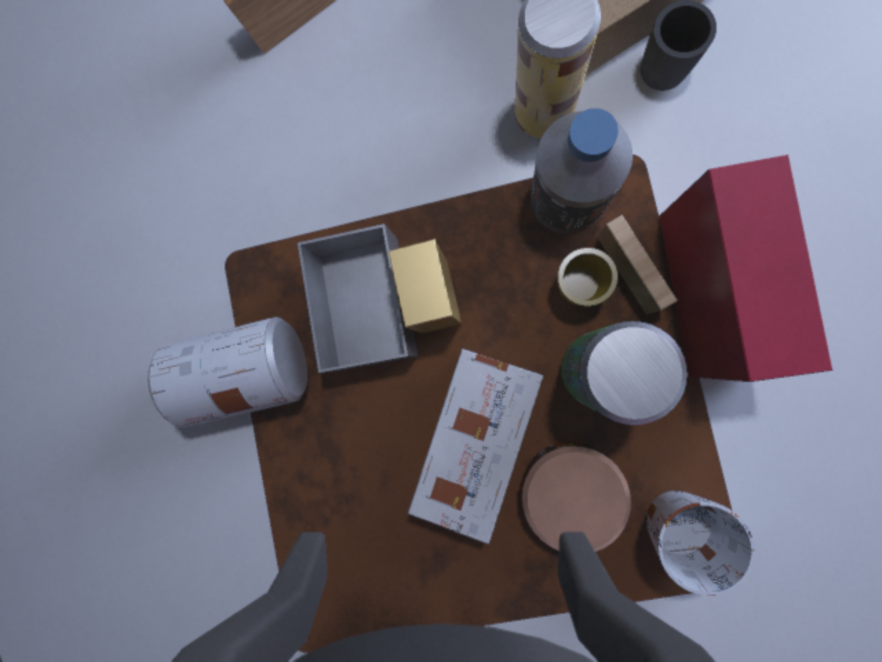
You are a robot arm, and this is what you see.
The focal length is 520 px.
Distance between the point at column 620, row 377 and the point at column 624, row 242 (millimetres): 132 mm
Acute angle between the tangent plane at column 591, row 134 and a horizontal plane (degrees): 0°
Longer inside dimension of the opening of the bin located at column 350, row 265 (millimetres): 106 mm
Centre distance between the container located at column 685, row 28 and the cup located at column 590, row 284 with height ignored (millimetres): 205 mm
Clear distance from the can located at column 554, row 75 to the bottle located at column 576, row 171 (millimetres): 22 mm
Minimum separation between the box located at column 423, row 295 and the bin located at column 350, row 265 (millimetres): 5 mm
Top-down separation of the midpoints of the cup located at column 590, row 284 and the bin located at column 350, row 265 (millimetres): 191 mm
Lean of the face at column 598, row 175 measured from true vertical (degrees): 37°
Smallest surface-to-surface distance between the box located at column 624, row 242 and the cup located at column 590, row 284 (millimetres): 12 mm
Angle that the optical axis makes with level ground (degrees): 82°
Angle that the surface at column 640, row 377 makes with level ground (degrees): 0°
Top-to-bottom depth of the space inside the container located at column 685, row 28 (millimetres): 53 mm
